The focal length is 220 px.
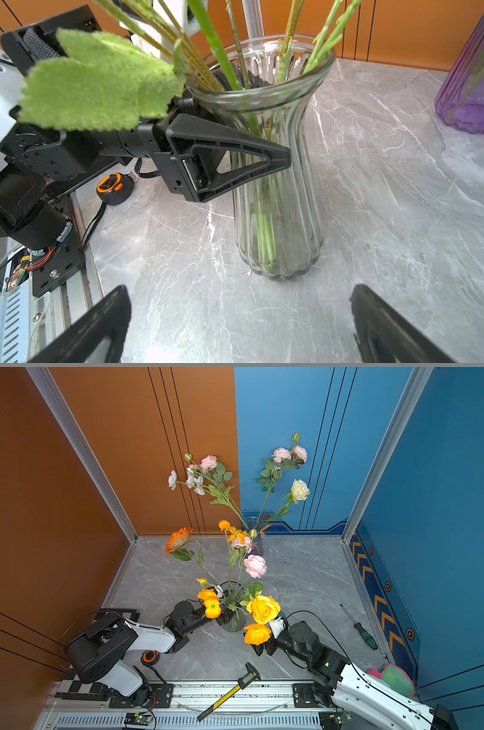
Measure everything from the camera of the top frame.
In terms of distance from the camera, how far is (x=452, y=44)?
1.484ft

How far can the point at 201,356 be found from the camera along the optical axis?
0.783 ft

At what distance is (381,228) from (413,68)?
0.416m

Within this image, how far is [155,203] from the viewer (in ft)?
1.312

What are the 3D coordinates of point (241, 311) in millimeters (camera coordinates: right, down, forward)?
(-1, 134, 257)

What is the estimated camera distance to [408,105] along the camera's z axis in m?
0.413

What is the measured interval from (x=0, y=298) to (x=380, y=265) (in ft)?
1.741

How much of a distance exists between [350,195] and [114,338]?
0.308 meters

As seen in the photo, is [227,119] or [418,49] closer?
[227,119]

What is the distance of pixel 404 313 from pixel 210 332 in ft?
0.637

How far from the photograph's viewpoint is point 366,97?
0.457 m

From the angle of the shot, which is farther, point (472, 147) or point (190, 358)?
point (472, 147)

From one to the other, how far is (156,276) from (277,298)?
0.163 m

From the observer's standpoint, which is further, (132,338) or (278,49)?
(132,338)

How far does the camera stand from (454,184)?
293mm

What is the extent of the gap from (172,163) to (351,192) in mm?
260

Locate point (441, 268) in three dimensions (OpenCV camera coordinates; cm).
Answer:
(20.6, 8.4, 23.8)

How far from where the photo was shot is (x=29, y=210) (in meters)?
0.328

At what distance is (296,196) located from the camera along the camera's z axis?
8.06 inches

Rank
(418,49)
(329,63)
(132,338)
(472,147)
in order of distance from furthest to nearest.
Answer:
(418,49), (472,147), (132,338), (329,63)

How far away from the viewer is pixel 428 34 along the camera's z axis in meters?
0.470

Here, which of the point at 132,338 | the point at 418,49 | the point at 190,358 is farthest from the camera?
the point at 418,49

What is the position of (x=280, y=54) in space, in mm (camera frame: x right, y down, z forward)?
(28, -86, 158)
